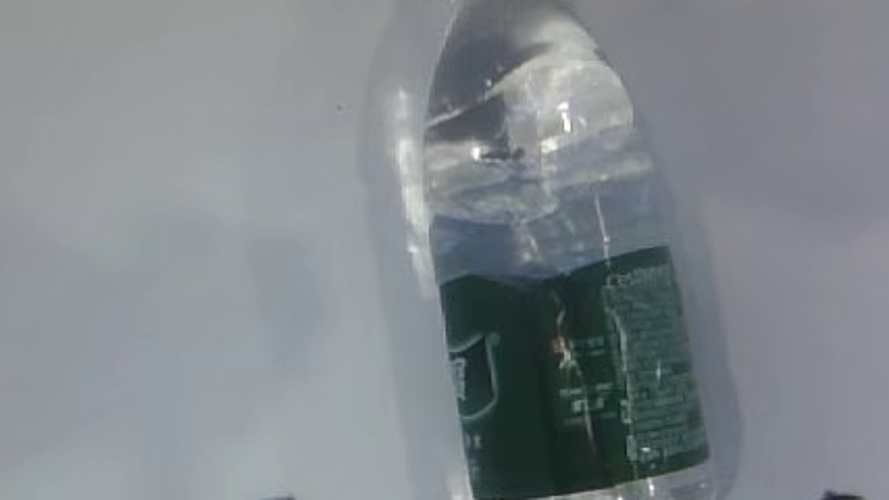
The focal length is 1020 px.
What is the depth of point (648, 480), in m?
0.23
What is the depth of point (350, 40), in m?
0.29
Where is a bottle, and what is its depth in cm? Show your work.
Location: (586, 440)
Opposite edges: (436, 268), (666, 230)
Size in pixels = √((666 − 436)² + (268 − 230)²) = 233 px
Real size ≈ 5.7 cm
Distance from the camera = focal length × real size ÷ size in pixels = 1020 × 5.7 ÷ 233 = 25.0 cm
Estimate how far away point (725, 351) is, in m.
0.29
